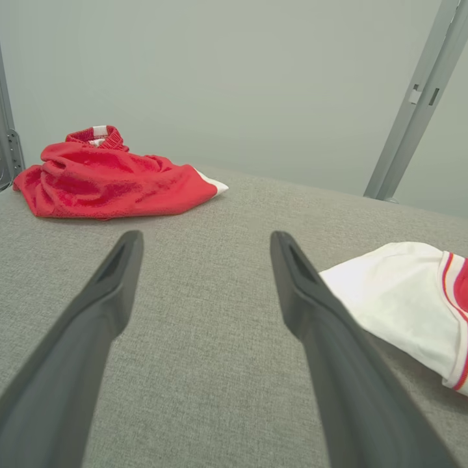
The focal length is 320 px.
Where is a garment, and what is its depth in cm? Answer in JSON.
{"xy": [94, 181], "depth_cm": 31.1}
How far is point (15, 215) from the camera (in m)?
0.322
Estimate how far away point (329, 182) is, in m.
0.661
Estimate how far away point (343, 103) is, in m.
0.581
